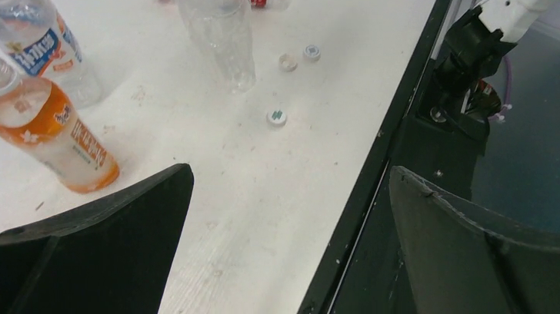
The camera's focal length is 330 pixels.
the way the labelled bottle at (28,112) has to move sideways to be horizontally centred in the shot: right.
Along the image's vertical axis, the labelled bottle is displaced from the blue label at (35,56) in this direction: down.
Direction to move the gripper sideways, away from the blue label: right.
